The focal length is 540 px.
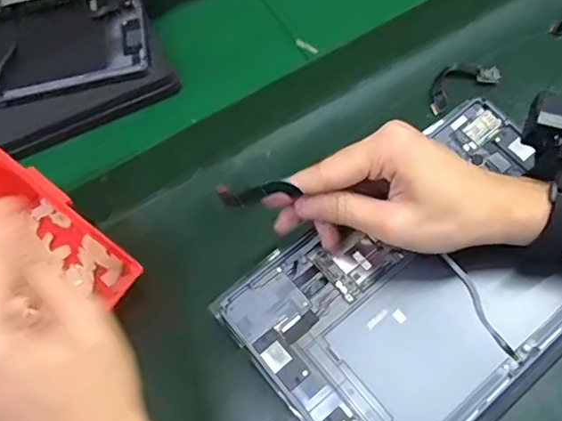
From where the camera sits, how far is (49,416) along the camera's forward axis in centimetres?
25.9

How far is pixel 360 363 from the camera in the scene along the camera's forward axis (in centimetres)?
34.5

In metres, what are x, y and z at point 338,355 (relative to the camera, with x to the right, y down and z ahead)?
(0.039, 0.097, 0.349)

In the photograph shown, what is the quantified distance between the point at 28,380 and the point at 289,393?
15.3 cm

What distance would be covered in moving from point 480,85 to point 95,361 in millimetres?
359

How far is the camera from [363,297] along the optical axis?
36.1 cm

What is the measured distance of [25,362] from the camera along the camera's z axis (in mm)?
258

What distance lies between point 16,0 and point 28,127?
150 millimetres

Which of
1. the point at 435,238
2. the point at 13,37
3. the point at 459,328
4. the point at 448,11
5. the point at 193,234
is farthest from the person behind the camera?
the point at 448,11

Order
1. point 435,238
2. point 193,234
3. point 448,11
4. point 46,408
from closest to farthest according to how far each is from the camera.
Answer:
point 46,408
point 435,238
point 193,234
point 448,11

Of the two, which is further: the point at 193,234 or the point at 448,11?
the point at 448,11

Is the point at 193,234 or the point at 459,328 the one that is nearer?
the point at 459,328

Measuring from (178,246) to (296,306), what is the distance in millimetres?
117

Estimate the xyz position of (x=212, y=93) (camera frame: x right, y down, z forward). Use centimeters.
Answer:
(-5.7, -10.2, 50.4)

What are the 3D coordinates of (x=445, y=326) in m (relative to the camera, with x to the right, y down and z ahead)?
(0.112, 0.079, 0.346)

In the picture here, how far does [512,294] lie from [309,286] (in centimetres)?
13.9

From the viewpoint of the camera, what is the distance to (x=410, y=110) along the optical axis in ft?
1.489

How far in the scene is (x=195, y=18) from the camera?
540 millimetres

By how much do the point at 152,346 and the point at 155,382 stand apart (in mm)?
26

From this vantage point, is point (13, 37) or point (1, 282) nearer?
point (1, 282)

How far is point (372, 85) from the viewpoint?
46.1 cm

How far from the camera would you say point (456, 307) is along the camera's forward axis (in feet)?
1.145

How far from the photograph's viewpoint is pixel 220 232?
432mm
